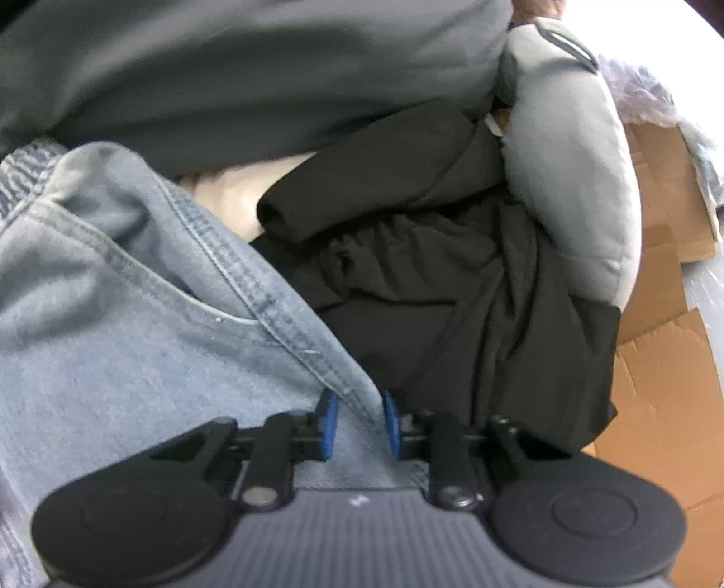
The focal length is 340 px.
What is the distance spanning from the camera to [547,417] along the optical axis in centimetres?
16.0

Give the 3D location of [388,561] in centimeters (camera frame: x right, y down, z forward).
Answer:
(0.4, 4.0, 4.2)

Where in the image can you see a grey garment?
[226,76]

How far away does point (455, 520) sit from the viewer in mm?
51

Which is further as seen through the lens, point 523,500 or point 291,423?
point 291,423

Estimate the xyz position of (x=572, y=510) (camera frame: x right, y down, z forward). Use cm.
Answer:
(4.1, 3.9, 4.6)

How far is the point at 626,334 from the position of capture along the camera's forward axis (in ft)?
1.09

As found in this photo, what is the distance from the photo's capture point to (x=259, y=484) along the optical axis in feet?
0.20

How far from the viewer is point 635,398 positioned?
33.0 cm

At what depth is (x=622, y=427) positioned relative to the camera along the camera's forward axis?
347 millimetres

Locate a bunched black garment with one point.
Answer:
(429, 272)

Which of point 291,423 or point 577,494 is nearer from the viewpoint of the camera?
point 577,494

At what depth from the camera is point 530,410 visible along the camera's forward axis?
0.16 meters

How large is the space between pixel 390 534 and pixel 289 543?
0.69 inches

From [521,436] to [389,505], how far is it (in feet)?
0.16

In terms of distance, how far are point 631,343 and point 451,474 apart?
16.69 inches

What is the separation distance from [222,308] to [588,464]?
14.1cm

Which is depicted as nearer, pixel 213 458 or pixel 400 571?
pixel 400 571

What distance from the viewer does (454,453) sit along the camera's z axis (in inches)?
2.99

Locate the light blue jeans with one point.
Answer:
(135, 316)
